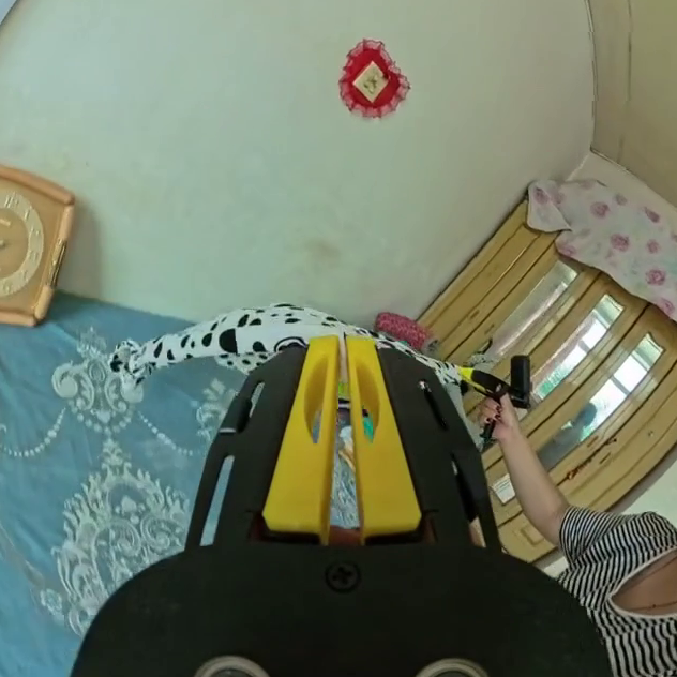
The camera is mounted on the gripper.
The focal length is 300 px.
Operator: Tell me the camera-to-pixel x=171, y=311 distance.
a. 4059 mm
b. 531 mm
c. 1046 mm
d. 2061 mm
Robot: c. 1046 mm
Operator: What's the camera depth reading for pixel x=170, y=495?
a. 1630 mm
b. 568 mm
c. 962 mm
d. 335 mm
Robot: b. 568 mm
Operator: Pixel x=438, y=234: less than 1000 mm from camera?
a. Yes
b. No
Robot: b. No
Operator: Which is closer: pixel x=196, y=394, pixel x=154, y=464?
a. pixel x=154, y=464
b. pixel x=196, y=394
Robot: a. pixel x=154, y=464
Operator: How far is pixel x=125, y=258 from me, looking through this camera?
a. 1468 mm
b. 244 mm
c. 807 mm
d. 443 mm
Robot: c. 807 mm
